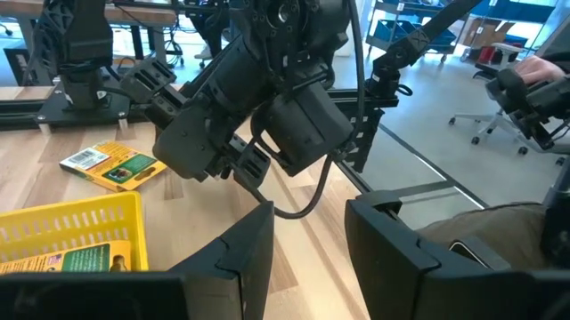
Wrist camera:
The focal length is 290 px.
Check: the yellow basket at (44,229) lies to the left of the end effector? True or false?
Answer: True.
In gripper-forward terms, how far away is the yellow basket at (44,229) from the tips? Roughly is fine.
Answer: 12 centimetres ahead.
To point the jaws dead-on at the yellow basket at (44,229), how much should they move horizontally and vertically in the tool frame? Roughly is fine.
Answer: Move the gripper 22 centimetres to the left and 8 centimetres down.
